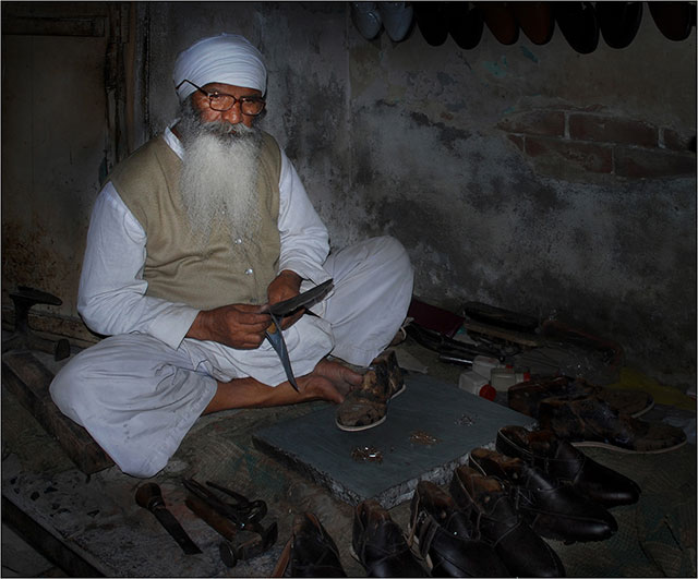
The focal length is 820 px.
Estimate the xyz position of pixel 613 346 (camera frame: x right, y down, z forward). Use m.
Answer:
(1.24, 0.27, 3.85)

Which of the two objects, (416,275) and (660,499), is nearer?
(660,499)

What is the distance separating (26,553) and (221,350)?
3.38 feet

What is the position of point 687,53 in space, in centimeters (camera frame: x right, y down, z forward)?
(139, -97, 339)

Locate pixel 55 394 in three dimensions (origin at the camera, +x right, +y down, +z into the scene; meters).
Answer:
(-1.07, 0.38, 3.00)

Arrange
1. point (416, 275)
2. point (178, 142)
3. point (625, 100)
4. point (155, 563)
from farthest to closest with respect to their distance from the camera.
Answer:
point (416, 275) > point (625, 100) > point (178, 142) > point (155, 563)

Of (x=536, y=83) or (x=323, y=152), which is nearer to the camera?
(x=536, y=83)

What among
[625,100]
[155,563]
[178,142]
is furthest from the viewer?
[625,100]

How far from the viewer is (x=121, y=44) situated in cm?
389

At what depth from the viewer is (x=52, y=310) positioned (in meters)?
4.39

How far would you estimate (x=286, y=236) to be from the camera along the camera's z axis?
343 centimetres

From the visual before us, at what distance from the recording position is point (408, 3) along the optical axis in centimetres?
420

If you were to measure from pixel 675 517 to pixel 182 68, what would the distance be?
2329mm

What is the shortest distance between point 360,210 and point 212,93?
2047 millimetres

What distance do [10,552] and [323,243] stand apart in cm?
168

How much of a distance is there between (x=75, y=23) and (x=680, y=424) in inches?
128

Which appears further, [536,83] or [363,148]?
[363,148]

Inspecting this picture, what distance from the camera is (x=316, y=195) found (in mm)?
4875

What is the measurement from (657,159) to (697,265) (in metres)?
0.49

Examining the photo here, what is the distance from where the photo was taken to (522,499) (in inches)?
105

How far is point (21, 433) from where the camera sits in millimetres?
3387

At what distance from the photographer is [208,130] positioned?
3.04m

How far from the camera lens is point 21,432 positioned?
3395 millimetres
